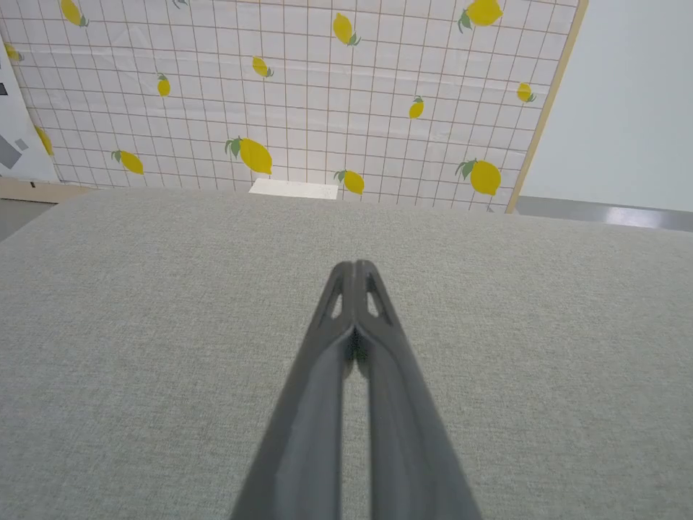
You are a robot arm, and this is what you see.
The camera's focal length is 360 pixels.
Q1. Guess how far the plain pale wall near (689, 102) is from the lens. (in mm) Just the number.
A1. 917

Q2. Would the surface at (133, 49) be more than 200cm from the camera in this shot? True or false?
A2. False

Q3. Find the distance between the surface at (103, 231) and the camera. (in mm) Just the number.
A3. 330

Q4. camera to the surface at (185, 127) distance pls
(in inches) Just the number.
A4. 33.2

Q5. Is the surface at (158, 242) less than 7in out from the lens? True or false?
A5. False

